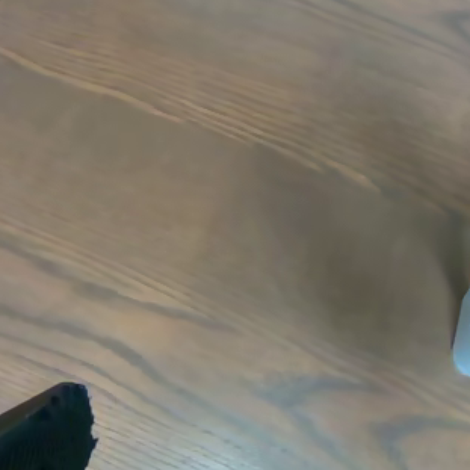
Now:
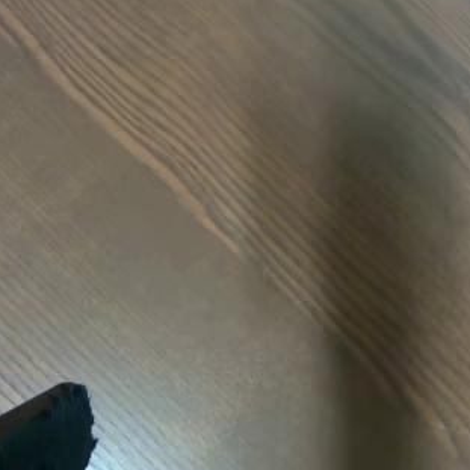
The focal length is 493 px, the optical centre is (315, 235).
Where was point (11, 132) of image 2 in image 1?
[17, 107]
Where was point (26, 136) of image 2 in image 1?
[26, 106]
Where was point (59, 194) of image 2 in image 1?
[57, 129]
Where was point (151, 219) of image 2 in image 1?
[119, 123]
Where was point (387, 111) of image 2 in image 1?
[255, 7]
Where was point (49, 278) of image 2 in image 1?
[67, 176]
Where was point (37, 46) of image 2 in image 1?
[15, 56]
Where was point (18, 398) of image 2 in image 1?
[71, 244]
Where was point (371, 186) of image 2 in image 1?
[259, 54]
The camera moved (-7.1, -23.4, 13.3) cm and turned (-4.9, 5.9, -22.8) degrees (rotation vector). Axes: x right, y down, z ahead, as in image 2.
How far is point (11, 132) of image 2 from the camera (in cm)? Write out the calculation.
Same point in image 1: (17, 107)
Lens distortion: small
Without the rotation = (17, 107) rotated by (4.9, -5.9, 22.8) degrees = (23, -77)
Disparity in y = -77 - 132 = -209 px
Pixels from centre = -77 - 235 = -312 px
Depth = (focal length · move down - pixels from centre · move ahead) / disparity = (493 · (-23.4) - (-312) · 13.3) / (-209) = (-11536.2 - (-4149.6)) / (-209) = -7386.6 / (-209) = 35.3 cm
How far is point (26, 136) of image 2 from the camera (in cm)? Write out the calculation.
Same point in image 1: (26, 106)
Lens distortion: small
Without the rotation = (26, 106) rotated by (4.9, -5.9, 22.8) degrees = (33, -74)
Disparity in y = -74 - 136 = -210 px
Pixels from centre = -74 - 235 = -309 px
Depth = (focal length · move down - pixels from centre · move ahead) / disparity = (493 · (-23.4) - (-309) · 13.3) / (-210) = (-11536.2 - (-4109.7)) / (-210) = -7426.5 / (-210) = 35.4 cm
